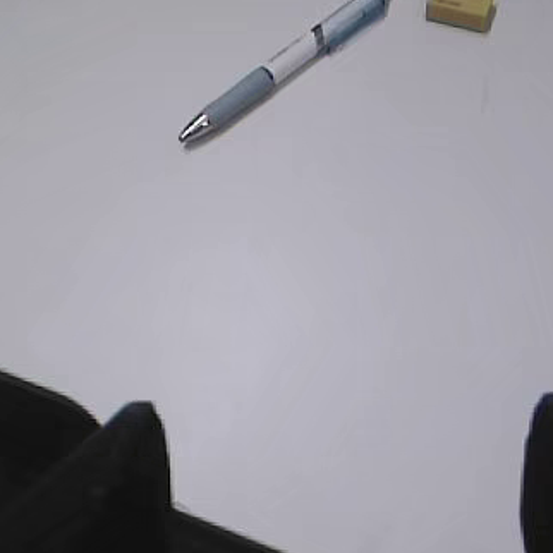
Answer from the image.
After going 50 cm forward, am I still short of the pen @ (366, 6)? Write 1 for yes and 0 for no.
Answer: 0
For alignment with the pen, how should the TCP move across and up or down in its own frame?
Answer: 1.4 cm right / 2.6 cm up
